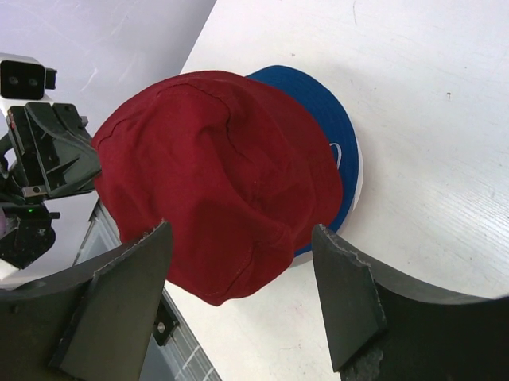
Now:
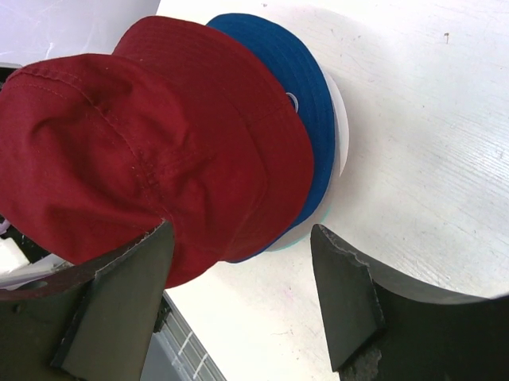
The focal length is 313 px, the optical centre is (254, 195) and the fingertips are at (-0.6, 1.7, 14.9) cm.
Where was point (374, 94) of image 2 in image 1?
[386, 137]
